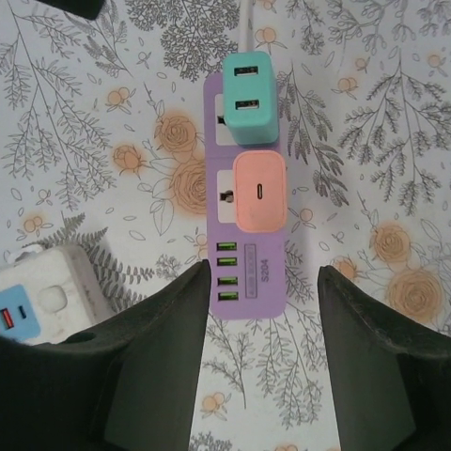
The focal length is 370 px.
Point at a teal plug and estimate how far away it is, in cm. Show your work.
Position in the image: (250, 97)
Edges: (247, 52), (251, 144)
Apparent size = sqrt((251 - 247)^2 + (144 - 52)^2) = 92 px
True size: about 4.8 cm
Distance from the camera = focal length * true size / apparent size = 370 * 4.8 / 92 = 19.3 cm
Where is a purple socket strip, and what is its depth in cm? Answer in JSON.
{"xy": [247, 282], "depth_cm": 23.3}
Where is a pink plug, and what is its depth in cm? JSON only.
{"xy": [260, 194], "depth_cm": 19.2}
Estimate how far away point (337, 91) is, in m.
0.269
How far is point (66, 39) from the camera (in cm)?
26.7
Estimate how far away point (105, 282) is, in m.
0.261
